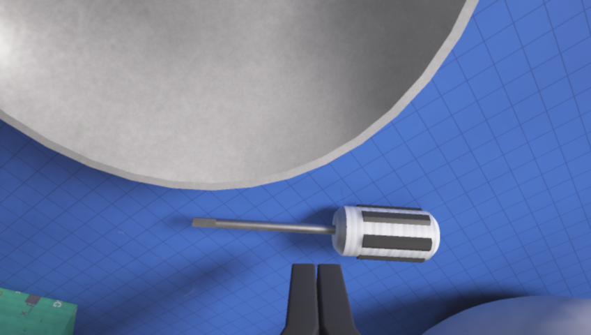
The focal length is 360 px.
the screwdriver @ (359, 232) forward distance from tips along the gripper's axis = 1.0cm
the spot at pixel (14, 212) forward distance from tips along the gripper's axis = 2.7cm
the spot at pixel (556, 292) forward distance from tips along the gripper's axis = 3.5cm
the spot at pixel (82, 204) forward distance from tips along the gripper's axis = 2.8cm
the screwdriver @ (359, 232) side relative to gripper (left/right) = right
